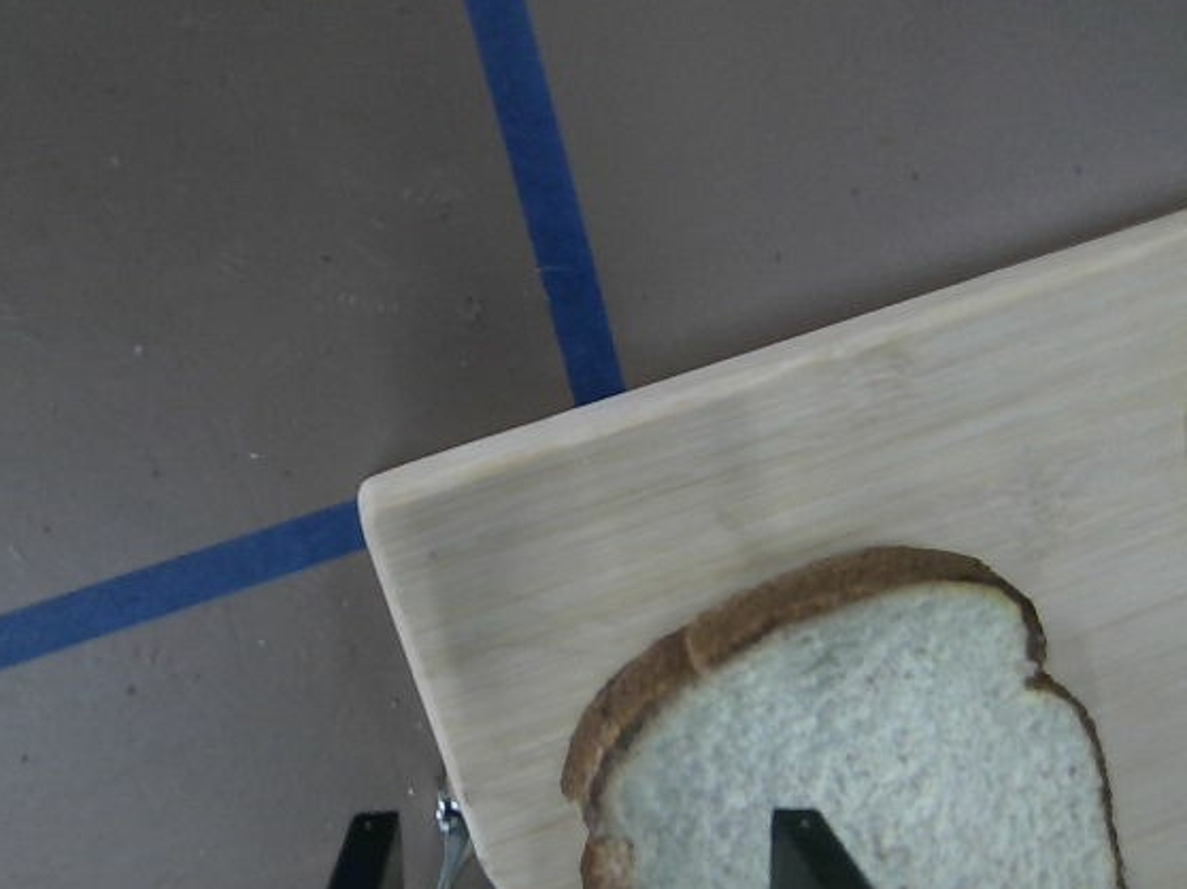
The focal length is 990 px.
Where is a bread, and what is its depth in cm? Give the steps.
Position in the image: (873, 690)
Edges: (583, 858), (1099, 745)
Size in the image = sqrt((1099 - 583)^2 + (858 - 745)^2) = 528 px
Physical size ≈ 10.3 cm
Depth = focal length * physical size / size in the image = 990 * 10.3 / 528 = 19.3 cm
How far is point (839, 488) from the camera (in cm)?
18.1
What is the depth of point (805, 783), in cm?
18.4
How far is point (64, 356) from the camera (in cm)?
16.7
